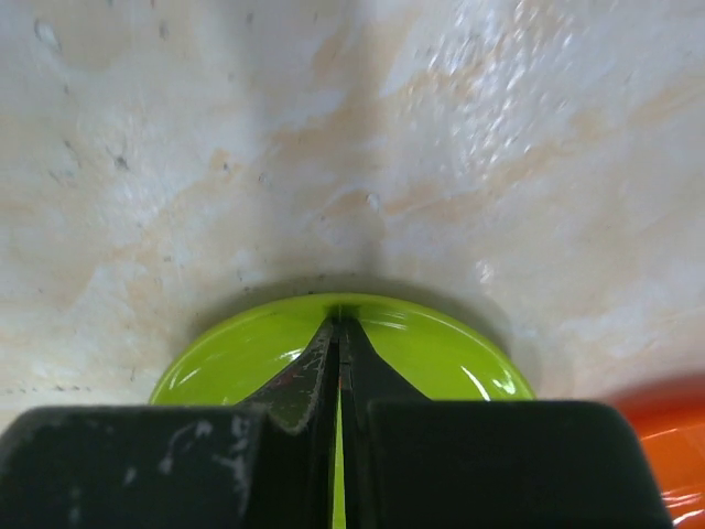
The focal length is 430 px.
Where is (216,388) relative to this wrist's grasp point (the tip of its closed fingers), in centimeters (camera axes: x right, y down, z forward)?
(-4.7, 2.5, 1.1)

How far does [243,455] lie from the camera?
32mm

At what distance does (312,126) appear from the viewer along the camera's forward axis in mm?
107

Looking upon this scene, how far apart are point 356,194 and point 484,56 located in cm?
4.6

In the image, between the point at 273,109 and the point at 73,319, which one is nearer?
the point at 273,109

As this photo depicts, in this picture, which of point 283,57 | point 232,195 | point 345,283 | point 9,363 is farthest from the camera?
point 9,363

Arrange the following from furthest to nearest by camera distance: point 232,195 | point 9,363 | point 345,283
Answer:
point 9,363
point 345,283
point 232,195

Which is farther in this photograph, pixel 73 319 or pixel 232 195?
pixel 73 319

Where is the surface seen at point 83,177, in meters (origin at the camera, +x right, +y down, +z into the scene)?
(-0.073, -0.024, 0.116)

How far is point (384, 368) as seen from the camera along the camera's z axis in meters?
0.100

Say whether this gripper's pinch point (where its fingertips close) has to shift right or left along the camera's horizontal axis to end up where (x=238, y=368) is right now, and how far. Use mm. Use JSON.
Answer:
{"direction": "left", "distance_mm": 38}

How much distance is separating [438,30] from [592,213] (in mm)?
68

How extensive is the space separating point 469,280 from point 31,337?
0.158 metres

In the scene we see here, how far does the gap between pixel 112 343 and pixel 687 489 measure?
270 millimetres

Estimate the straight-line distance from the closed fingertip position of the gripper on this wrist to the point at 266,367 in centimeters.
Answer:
3.4

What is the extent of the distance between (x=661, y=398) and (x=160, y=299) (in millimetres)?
203

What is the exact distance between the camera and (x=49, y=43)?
95 mm

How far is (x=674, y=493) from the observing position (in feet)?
0.690

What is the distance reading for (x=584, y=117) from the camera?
105 millimetres

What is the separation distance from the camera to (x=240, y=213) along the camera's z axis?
123 mm

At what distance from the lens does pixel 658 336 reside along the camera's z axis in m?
0.157

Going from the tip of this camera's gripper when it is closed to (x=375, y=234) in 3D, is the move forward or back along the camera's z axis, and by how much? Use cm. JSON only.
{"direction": "back", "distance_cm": 2.1}

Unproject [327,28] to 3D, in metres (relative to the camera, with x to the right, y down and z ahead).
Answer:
(-0.005, -0.052, 0.093)

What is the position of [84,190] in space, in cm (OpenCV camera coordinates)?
(-7.4, -2.2, 11.8)

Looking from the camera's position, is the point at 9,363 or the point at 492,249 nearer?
the point at 492,249

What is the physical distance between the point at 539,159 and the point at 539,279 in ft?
0.141

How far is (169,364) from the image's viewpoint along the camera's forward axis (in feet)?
0.545
